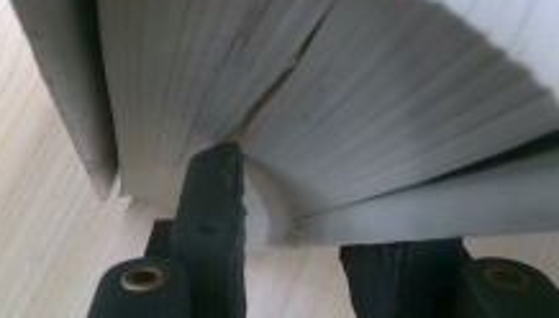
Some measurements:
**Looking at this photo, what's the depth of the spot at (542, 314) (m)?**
0.067 m.

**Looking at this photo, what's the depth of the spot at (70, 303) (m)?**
0.236 m.

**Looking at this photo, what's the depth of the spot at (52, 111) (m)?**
0.262 m.

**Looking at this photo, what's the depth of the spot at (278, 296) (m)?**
0.228 m.

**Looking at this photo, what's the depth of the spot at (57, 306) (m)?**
0.236 m.

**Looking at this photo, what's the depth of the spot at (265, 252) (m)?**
0.233 m.

